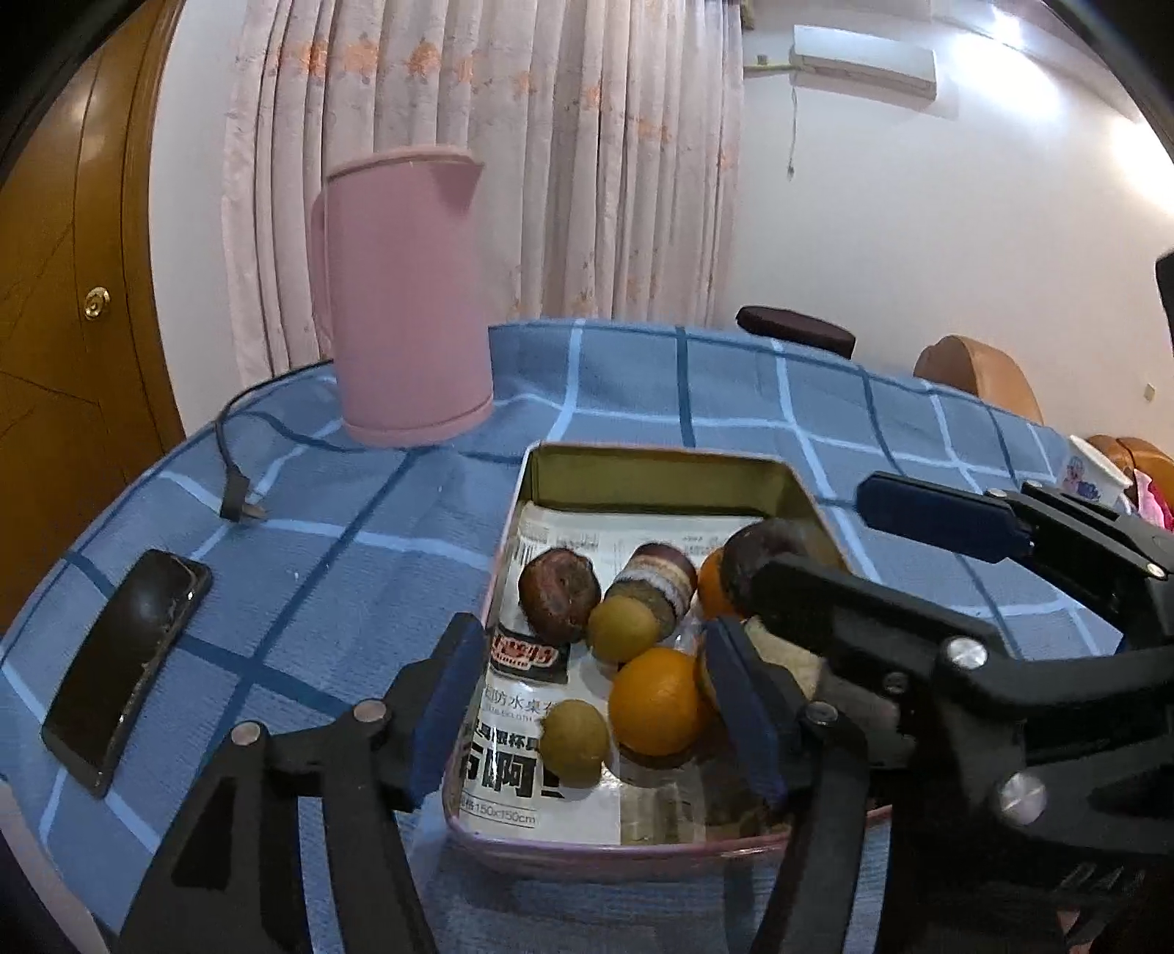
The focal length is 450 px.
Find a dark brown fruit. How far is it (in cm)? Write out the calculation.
Location: (560, 594)
Edges: (543, 553), (577, 640)
Size in pixels = √((577 - 543)² + (640 - 553)²) = 93 px
True size ≈ 3.8 cm
Distance = focal length · true size / size in pixels = 450 · 3.8 / 93 = 18.4 cm
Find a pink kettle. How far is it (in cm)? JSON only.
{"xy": [401, 319], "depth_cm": 28.0}
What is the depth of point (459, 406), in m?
0.339
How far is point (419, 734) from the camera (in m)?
0.070
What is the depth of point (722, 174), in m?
1.798
